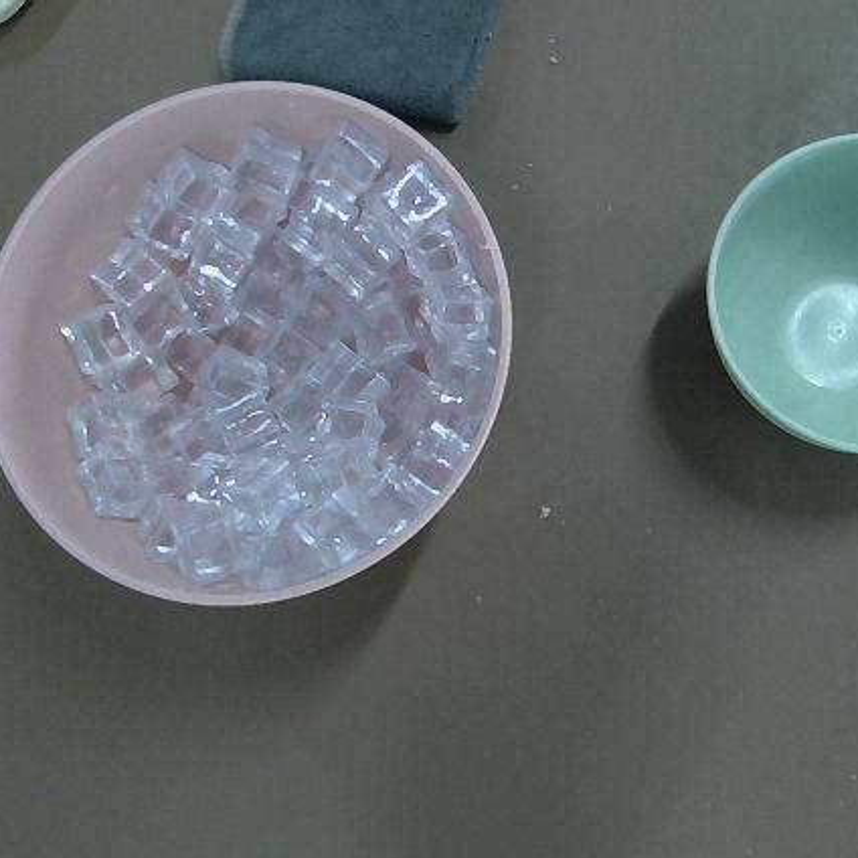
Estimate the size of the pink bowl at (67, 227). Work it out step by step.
Actual span ≈ 19.8 cm
Opposite edges: (52, 536), (438, 149)
Span in pixels = sqrt((438 - 52)^2 + (536 - 149)^2) = 547 px
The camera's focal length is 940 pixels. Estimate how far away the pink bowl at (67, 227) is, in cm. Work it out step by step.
Distance from the camera = focal length * actual span / span in pixels = 940 * 19.8 / 547 = 34.0 cm
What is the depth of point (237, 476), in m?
0.365
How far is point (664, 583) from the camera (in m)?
0.412
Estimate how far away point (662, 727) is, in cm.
40.3
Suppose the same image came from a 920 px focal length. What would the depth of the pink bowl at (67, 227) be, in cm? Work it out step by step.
Distance from the camera = focal length * actual span / span in pixels = 920 * 19.8 / 547 = 33.3 cm
